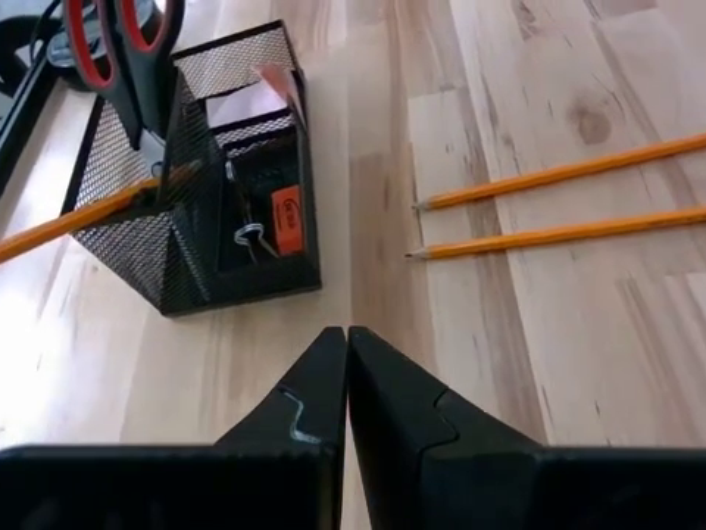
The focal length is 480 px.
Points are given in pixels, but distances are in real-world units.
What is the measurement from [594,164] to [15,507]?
31.2 centimetres

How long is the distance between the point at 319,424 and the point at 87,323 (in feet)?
0.997

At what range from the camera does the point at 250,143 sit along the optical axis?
32.9 cm

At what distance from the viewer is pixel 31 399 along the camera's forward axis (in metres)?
0.286

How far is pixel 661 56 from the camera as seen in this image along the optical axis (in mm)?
326

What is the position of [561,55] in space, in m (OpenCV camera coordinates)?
(0.144, -0.147, 0.347)

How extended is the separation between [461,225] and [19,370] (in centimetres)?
30.3

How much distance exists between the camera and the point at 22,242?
165 mm

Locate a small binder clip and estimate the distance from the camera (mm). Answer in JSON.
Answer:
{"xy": [249, 234], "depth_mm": 258}

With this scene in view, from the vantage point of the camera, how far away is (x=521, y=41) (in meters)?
0.362

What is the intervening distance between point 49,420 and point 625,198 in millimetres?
362

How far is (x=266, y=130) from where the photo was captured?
0.324 metres

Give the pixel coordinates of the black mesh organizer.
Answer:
[211, 192]

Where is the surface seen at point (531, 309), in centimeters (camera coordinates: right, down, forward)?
(9.1, 2.3, 25.4)

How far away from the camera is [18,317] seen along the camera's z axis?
0.325m

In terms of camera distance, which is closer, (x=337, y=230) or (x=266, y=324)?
(x=266, y=324)

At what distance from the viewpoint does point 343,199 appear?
1.046 feet

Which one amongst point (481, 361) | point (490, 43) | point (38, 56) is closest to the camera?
point (481, 361)

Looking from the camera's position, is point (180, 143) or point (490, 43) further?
point (490, 43)
